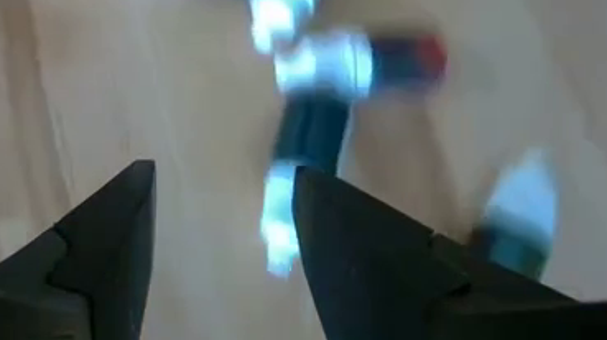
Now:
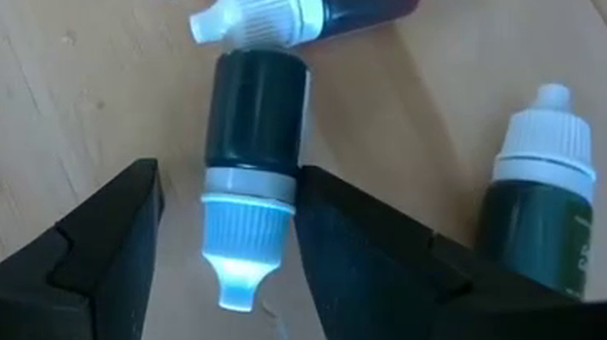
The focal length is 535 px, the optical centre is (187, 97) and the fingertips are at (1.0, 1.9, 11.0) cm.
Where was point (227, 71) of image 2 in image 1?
[295, 105]
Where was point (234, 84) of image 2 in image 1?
[301, 115]
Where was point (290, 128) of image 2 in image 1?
[334, 152]
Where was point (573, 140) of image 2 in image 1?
[543, 192]
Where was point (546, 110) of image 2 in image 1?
[528, 168]
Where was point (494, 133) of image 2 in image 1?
[487, 179]
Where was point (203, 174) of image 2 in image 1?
[267, 175]
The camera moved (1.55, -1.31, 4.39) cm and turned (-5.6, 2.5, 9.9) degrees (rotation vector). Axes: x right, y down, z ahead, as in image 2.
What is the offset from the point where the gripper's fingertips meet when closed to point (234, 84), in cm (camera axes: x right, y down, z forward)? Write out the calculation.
In image 1: (301, 115)
Lens distortion: small
With the camera's turn undone = (301, 115) rotated by (5.6, -2.5, -9.9) degrees = (274, 45)
Parallax in x = 274 − 234 = 40 px
Pixels from centre = 274 − 187 = 87 px
Depth = (focal length × move right − pixels from centre × move ahead) ÷ parallax = (535 × 1.55 − 87 × 4.39) ÷ 40 = (829.25 − 381.93) ÷ 40 = 447.32 ÷ 40 = 11.2 cm
Right of the camera = (x − centre x) × depth ÷ focal length = (234 − 187) × 11.2 ÷ 535 = 1.0 cm
Down from the camera = (y − centre y) × depth ÷ focal length = (84 − 97) × 11.2 ÷ 535 = -0.3 cm
From the fingertips = (right, down, depth) − fingertips = (1.0, -0.3, 11.2) − (1.0, 1.9, 11.0) = (0.0, -2.2, 0.2) cm
Between the fingers? no
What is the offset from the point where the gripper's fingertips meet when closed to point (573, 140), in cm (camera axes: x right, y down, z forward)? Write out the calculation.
In image 1: (543, 192)
Lens distortion: small
With the camera's turn undone = (543, 192) rotated by (5.6, -2.5, -9.9) degrees = (514, 79)
Parallax in y = 79 − 140 = -61 px
Pixels from centre = 79 − 97 = -18 px
Depth = (focal length × move down − pixels from centre × move ahead) ÷ parallax = (535 × (-1.31) − (-18) × 4.39) ÷ (-61) = (-700.85 − (-79.02)) ÷ (-61) = -621.83 ÷ (-61) = 10.2 cm
Right of the camera = (x − centre x) × depth ÷ focal length = (573 − 187) × 10.2 ÷ 535 = 7.4 cm
Down from the camera = (y − centre y) × depth ÷ focal length = (140 − 97) × 10.2 ÷ 535 = 0.8 cm
From the fingertips = (right, down, depth) − fingertips = (7.4, 0.8, 10.2) − (1.0, 1.9, 11.0) = (6.4, -1.1, -0.8) cm
Between the fingers? no
